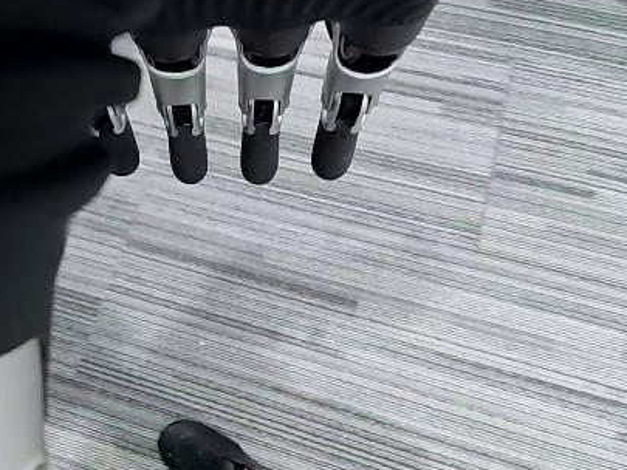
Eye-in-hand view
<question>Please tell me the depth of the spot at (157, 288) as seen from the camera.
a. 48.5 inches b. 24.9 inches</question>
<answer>b</answer>
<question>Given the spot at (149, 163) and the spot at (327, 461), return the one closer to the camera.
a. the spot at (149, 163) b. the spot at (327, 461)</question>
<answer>b</answer>
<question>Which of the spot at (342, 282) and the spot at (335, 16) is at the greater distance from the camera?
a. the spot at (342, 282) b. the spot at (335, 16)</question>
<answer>a</answer>
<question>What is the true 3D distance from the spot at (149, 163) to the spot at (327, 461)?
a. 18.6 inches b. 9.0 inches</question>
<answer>a</answer>
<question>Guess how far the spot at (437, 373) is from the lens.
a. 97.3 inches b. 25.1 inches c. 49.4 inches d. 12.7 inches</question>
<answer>b</answer>
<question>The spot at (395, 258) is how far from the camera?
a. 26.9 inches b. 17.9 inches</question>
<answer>a</answer>
